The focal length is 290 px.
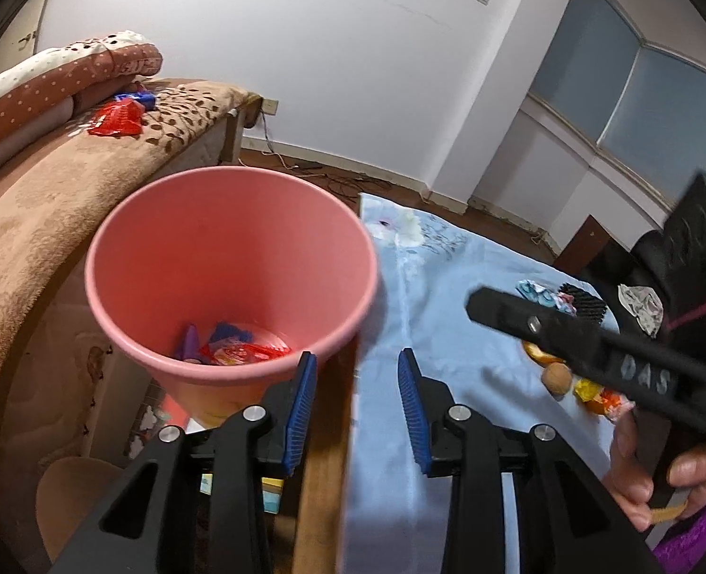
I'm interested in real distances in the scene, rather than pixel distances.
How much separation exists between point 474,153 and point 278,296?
155.4cm

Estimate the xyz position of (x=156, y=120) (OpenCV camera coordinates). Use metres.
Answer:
(-0.332, -0.279, 0.346)

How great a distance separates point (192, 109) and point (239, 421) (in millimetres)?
600

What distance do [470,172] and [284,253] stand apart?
158.2 cm

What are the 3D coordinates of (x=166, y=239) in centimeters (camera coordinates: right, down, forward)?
(-18.0, -4.5, 23.6)

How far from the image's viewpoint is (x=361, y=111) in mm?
1378

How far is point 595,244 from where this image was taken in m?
0.994

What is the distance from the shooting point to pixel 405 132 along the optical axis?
147.0 centimetres

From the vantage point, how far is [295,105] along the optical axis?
132.8cm

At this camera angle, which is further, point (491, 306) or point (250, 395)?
point (250, 395)

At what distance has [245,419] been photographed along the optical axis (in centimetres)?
7.3

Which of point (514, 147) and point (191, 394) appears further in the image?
point (514, 147)

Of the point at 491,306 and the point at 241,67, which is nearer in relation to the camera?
the point at 491,306

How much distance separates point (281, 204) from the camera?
276 mm

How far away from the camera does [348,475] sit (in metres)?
0.131

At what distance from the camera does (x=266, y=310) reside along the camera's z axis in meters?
0.368

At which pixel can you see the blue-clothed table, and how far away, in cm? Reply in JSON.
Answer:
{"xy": [451, 332], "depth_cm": 25.0}

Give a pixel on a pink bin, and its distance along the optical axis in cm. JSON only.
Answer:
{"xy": [233, 275], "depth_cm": 32.5}

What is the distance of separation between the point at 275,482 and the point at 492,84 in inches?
69.19
